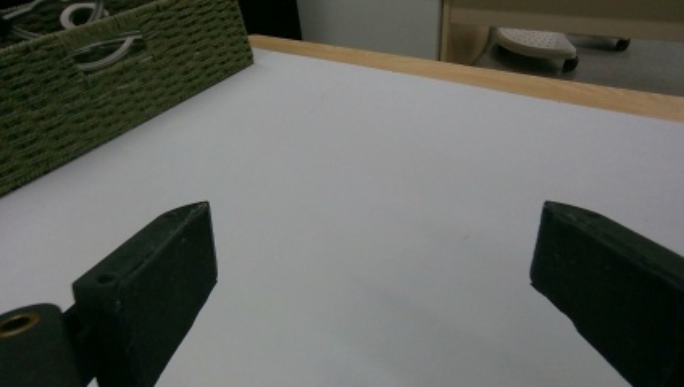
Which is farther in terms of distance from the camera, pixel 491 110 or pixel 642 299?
pixel 491 110

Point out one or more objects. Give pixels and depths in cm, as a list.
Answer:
- basket (99, 89): 39.1 cm

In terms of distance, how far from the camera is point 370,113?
391mm

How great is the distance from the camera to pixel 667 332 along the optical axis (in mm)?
62

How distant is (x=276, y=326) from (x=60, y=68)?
0.357m

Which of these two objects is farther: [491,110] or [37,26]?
[37,26]

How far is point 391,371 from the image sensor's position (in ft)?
0.628

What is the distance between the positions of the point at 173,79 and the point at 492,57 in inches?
66.83

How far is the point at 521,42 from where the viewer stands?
1.577m

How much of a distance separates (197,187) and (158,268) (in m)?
0.281

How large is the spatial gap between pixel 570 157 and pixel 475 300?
174 millimetres

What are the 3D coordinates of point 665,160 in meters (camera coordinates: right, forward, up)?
(0.266, 0.285, 0.028)

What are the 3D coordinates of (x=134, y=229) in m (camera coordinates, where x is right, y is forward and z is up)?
(-0.176, 0.298, -0.030)

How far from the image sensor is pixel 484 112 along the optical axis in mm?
368

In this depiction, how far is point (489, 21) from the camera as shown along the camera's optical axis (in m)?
1.271

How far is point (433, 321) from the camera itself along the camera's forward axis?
20.9 centimetres

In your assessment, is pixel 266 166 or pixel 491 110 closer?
pixel 266 166

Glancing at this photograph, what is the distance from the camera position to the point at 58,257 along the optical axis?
11.19 inches
